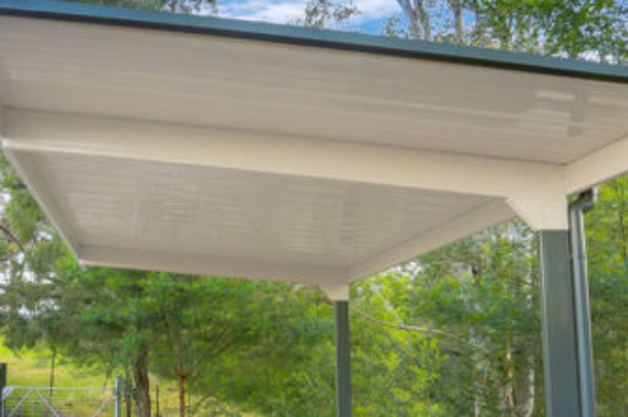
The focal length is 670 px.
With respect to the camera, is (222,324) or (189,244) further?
(222,324)

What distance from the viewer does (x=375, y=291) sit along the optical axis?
1019cm

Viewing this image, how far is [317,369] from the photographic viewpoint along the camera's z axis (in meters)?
10.2

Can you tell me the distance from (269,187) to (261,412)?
22.7ft

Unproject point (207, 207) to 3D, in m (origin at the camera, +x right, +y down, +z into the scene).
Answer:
(-0.87, -0.01, 5.43)

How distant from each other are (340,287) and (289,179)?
3232 millimetres

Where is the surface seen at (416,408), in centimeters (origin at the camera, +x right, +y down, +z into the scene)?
(115, 233, 791)

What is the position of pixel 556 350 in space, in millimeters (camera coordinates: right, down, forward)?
(1175, 731, 3604)

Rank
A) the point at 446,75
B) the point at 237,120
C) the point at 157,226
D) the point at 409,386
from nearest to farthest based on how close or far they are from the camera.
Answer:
the point at 446,75
the point at 237,120
the point at 157,226
the point at 409,386

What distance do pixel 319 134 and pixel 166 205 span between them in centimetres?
200

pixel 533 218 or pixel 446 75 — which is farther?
pixel 533 218

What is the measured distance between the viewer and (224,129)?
3.91 m

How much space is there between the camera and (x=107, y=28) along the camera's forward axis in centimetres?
271

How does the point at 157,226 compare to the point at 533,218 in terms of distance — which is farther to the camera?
the point at 157,226

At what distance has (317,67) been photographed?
3032mm

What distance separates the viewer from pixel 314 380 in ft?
33.0

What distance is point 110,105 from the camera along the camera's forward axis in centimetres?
362

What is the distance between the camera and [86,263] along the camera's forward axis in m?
7.65

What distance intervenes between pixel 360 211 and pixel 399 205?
1.07ft

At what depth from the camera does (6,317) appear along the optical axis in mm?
10618

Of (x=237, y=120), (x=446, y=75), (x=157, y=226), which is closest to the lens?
(x=446, y=75)

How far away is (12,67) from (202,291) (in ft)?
24.3

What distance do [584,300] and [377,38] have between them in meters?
1.83
